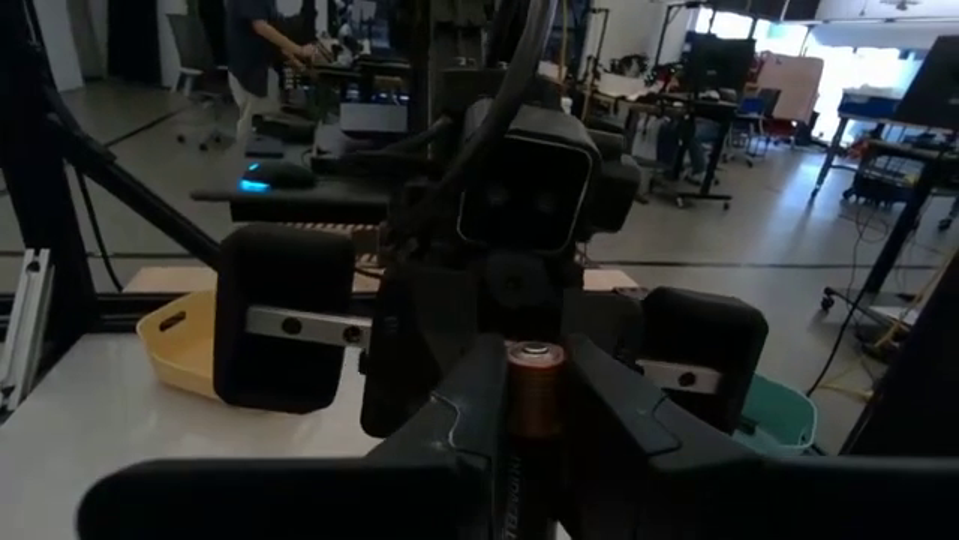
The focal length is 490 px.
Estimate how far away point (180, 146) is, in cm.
398.4
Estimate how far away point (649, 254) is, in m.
3.34
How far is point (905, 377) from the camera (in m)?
1.35
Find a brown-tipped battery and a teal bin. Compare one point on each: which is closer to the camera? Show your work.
Brown-tipped battery: at (537, 359), depth ~ 9.9 cm
Teal bin: at (776, 420), depth ~ 50.0 cm
Depths: 9.9 < 50.0
Answer: brown-tipped battery
